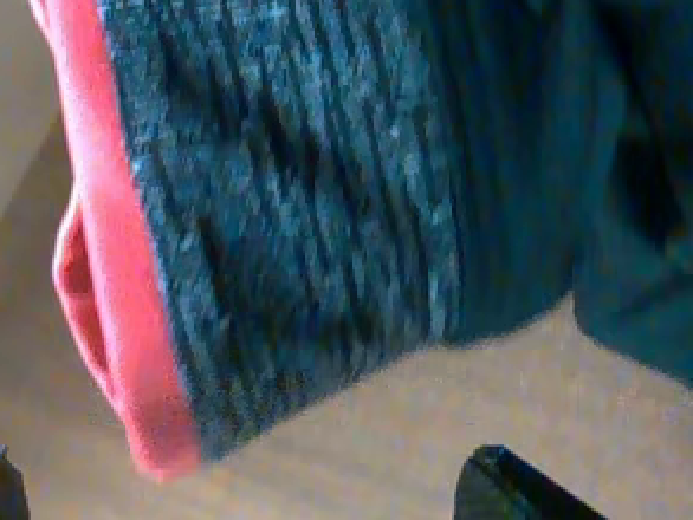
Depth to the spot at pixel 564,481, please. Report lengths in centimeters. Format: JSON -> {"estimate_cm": 43.7}
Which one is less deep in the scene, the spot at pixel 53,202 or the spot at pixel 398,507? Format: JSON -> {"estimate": "spot at pixel 398,507"}
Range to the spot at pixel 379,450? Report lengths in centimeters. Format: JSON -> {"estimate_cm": 48.5}
